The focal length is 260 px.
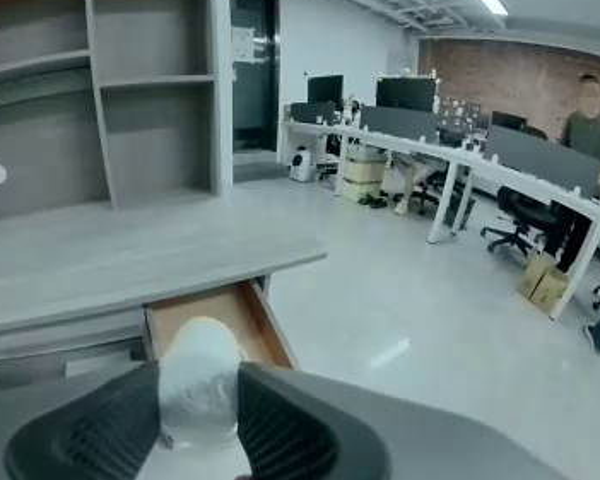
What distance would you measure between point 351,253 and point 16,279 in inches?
73.67

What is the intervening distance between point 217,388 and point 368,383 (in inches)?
42.65

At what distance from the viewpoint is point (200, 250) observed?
14.78 inches

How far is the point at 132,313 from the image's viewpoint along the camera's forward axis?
31.1 centimetres

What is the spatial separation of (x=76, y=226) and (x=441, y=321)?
1.665 metres

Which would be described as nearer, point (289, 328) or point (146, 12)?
point (146, 12)

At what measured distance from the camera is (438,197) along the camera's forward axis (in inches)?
126.01

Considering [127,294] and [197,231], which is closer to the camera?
[127,294]

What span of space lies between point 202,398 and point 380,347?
123.7 cm

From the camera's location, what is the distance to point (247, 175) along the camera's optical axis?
3.322 metres

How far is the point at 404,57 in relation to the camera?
414.5 centimetres

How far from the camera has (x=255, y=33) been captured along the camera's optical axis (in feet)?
9.376

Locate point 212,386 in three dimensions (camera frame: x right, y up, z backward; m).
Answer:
(-0.033, -0.063, -0.095)

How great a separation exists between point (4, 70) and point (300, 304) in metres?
1.418

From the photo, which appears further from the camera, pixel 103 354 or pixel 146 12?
pixel 103 354

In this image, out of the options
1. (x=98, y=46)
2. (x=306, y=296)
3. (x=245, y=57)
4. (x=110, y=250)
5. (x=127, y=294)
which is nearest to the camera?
(x=127, y=294)

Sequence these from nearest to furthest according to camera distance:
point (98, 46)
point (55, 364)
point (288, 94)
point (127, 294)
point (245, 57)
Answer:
point (127, 294) < point (98, 46) < point (55, 364) < point (245, 57) < point (288, 94)

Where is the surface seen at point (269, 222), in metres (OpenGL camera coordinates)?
(-0.057, 0.033, -0.494)

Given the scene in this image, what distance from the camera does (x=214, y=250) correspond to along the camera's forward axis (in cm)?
38.1

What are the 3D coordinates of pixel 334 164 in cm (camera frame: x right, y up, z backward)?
(54.0, 111.7, -394.0)

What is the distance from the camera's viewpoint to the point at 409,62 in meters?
4.249

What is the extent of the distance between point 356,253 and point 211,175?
1.487 meters

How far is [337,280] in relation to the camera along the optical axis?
5.237 feet
